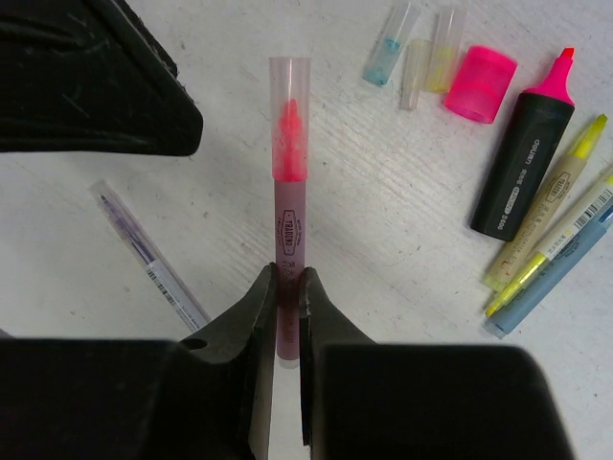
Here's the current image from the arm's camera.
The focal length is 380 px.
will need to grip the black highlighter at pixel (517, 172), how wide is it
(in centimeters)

2.6 centimeters

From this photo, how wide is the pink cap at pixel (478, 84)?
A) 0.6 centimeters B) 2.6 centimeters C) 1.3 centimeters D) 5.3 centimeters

B)

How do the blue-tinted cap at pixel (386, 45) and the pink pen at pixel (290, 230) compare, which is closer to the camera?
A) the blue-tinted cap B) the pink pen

B)

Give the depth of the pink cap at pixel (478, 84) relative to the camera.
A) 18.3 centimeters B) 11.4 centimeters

A)

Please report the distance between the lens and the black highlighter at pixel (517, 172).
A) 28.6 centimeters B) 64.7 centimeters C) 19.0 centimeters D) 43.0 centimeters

C)

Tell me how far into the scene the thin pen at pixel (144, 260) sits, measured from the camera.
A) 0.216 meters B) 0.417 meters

A)

